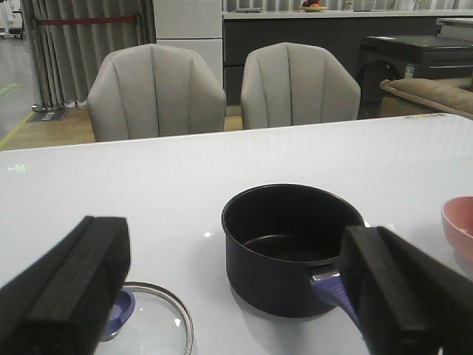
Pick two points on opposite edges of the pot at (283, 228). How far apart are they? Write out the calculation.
Physical span ≈ 17.2 cm
Edge pixels: (285, 316), (295, 185)
Apparent span = √((295 - 285)² + (316 - 185)²) = 131 px
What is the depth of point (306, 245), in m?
0.514
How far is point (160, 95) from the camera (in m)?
1.374
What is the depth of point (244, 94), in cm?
131.3
